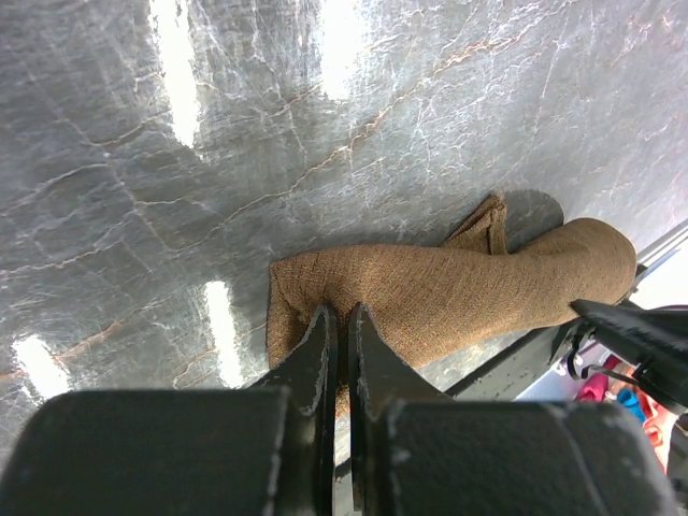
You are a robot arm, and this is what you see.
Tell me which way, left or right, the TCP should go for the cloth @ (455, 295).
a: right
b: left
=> a
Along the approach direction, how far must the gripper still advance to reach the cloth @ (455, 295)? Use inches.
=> 0.8 in.
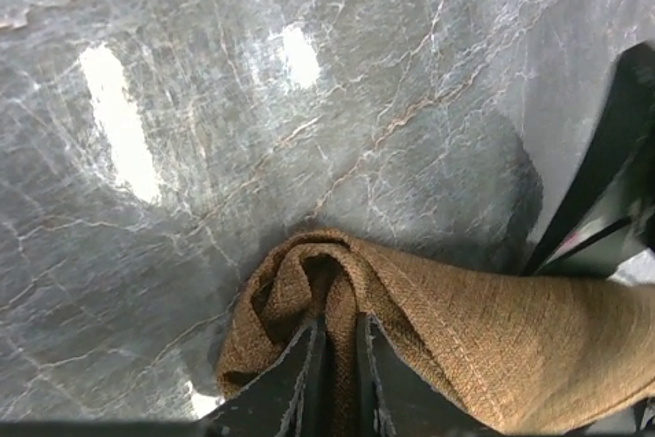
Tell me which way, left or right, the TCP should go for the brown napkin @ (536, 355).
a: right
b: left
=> a
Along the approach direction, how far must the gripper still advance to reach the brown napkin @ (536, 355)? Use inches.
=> 0.2 in.
